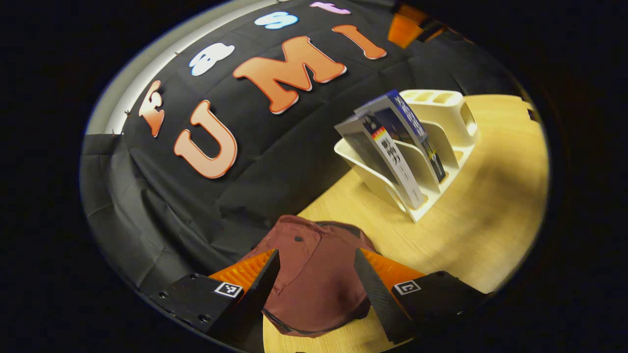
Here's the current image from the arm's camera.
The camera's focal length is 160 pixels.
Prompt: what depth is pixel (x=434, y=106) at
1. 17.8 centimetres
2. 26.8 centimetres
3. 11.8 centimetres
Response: 2. 26.8 centimetres

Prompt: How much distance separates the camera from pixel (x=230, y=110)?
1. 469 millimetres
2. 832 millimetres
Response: 1. 469 millimetres

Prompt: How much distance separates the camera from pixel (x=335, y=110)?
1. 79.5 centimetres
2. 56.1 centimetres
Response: 2. 56.1 centimetres

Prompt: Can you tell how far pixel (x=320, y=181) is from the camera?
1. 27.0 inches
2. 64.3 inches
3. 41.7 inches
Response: 1. 27.0 inches

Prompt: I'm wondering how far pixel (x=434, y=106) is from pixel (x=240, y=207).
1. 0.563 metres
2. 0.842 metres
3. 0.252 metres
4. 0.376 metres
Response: 2. 0.842 metres

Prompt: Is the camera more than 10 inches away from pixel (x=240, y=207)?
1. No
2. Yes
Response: 2. Yes

